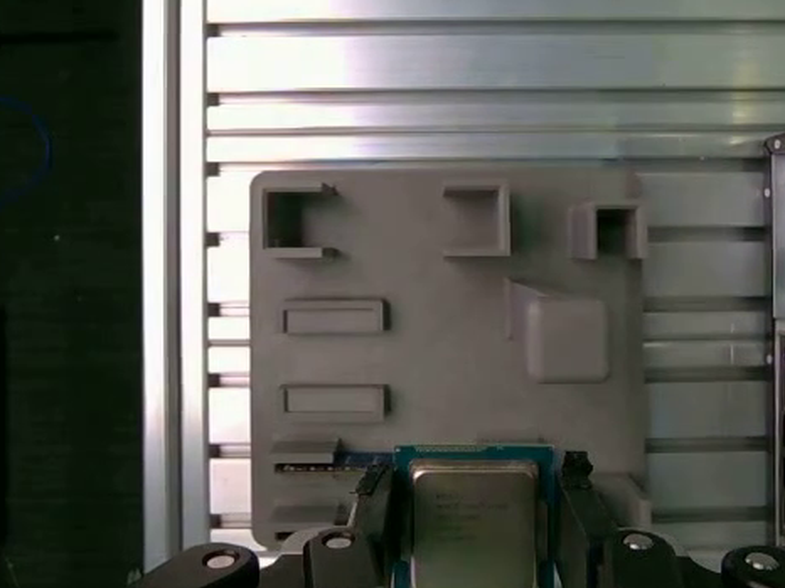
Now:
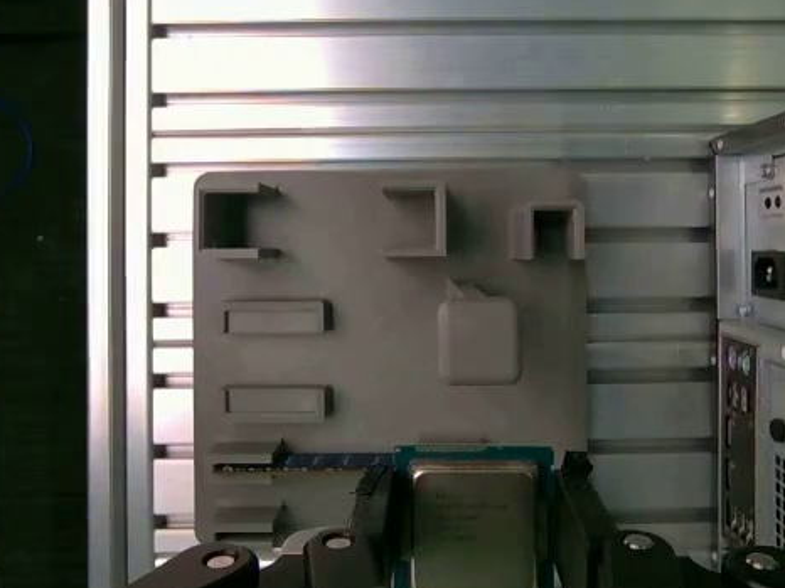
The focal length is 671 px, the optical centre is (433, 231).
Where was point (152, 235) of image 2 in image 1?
[207, 234]
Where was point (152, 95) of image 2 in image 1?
[207, 94]
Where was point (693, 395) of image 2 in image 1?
[747, 393]
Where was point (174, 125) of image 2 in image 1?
[228, 124]
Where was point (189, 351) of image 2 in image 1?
[245, 350]
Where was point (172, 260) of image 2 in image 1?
[226, 259]
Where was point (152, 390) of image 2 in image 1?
[207, 389]
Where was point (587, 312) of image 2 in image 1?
[643, 311]
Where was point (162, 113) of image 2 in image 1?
[216, 112]
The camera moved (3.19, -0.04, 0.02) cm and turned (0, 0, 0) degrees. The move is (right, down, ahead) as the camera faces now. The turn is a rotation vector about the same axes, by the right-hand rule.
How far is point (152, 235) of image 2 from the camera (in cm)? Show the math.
Match in image 1: (207, 234)
Lens distortion: small
Without the rotation = (207, 234) rotated by (0, 0, 0) degrees = (207, 234)
Disparity in x = 207 − 152 = 55 px
Pixels from centre = 207 − 433 = -226 px
Depth = (focal length × move right − pixels from centre × move ahead) / disparity = (671 × 3.19 − (-226) × 0.02) / 55 = (2140.49 − (-4.52)) / 55 = 2145.01 / 55 = 39.0 cm
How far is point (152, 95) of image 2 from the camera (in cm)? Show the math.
Match in image 1: (207, 94)
Lens distortion: small
Without the rotation = (207, 94) rotated by (0, 0, 0) degrees = (207, 94)
Disparity in x = 207 − 152 = 55 px
Pixels from centre = 207 − 433 = -226 px
Depth = (focal length × move right − pixels from centre × move ahead) / disparity = (671 × 3.19 − (-226) × 0.02) / 55 = (2140.49 − (-4.52)) / 55 = 2145.01 / 55 = 39.0 cm
